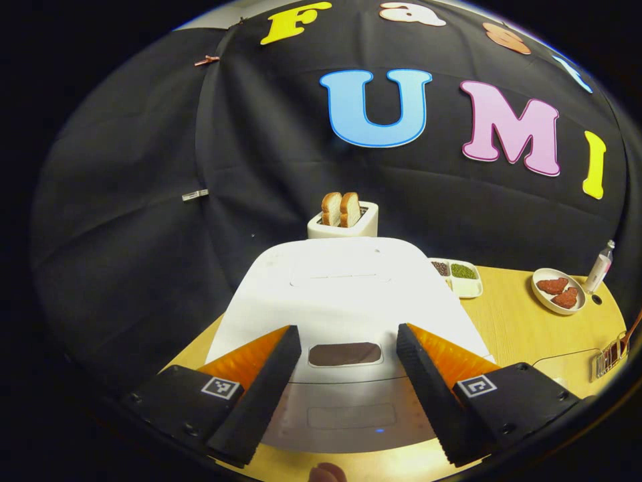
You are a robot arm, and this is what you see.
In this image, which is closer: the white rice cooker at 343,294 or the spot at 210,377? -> spot at 210,377
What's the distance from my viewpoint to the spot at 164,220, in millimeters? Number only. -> 640
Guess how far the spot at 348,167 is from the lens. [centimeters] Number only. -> 61.2
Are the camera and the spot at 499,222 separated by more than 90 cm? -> Nope.
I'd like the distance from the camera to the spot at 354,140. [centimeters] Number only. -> 56.5
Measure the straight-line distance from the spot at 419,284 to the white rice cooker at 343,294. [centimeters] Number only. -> 9.0
